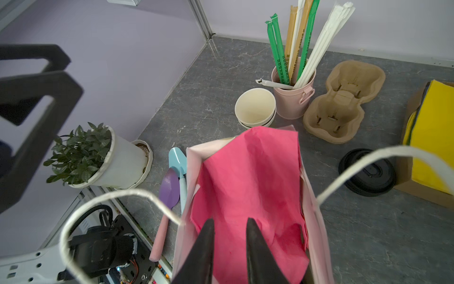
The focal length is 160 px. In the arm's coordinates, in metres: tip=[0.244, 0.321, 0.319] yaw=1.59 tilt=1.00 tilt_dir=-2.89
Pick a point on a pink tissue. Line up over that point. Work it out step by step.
Pink tissue: at (248, 180)
Spot straight below the gripper: (227, 227)
Offset right in the image ≈ 0.001 m
Offset up in the image ≈ 0.041 m
Image right, in the arm's axes = (cos(yaw), sin(yaw)) = (cos(1.59), sin(1.59)) = (-0.019, 1.000)
Image up, in the arm's axes = (-sin(yaw), cos(yaw)) = (-1.000, -0.019)
Move = offset right · image right + offset up · image up = 0.001 · (-0.019, 1.000) + 0.041 · (-1.000, -0.019) = (-0.041, 0.000) m
Target = tip + move = (0.244, 0.321) + (-0.041, 0.000) = (0.203, 0.321) m
Length of the move = √((-0.041)² + 0.000²) = 0.041 m
Lined up before moving (within 0.02 m)? 0.041 ≥ 0.02, so no
